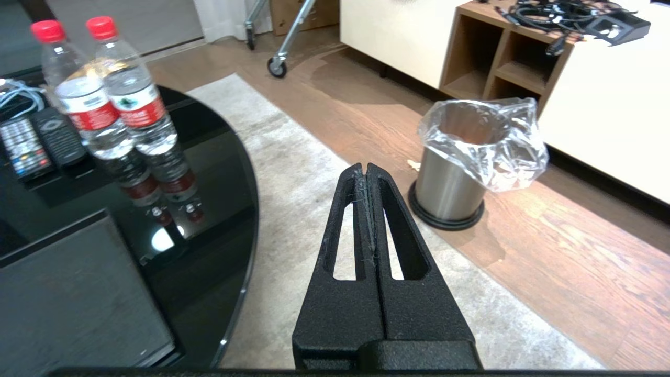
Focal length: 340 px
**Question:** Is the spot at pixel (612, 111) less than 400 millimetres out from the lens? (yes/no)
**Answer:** No

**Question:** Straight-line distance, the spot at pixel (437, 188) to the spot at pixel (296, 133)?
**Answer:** 634 millimetres

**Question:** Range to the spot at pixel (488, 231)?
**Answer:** 1002 millimetres

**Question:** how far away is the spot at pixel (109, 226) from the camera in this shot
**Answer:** 440 millimetres

